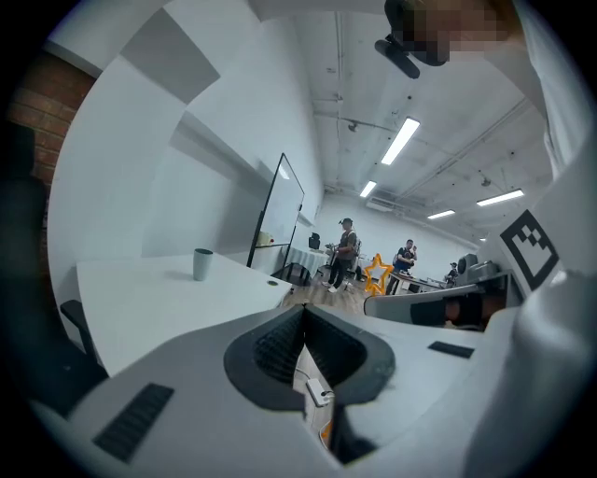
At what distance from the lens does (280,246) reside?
272.9 cm

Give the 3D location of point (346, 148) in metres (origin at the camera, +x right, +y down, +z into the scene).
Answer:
(1.110, -2.117, 2.899)

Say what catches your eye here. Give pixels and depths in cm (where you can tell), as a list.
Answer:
- white tabletop [158, 303]
- small grey cup [201, 263]: 47.0 cm

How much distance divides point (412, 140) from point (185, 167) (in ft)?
11.012

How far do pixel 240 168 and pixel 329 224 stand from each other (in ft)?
14.363

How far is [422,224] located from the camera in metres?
4.642

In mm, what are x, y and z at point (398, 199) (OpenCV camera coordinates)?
(3772, -1492, 4596)

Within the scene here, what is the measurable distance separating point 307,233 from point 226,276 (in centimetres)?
400.3

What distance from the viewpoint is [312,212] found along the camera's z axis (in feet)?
13.635

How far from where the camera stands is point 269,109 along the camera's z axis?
3.092 feet

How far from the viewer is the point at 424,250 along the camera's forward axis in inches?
180.85

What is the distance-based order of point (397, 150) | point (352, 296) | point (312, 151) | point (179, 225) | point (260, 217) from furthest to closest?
point (352, 296), point (312, 151), point (397, 150), point (260, 217), point (179, 225)

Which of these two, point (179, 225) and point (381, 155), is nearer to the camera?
point (179, 225)

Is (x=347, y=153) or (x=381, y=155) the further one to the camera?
(x=347, y=153)

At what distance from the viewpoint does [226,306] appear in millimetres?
404

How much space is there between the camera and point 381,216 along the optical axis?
4.976 m

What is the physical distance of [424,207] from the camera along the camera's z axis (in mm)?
4404

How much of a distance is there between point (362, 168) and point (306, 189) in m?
1.992
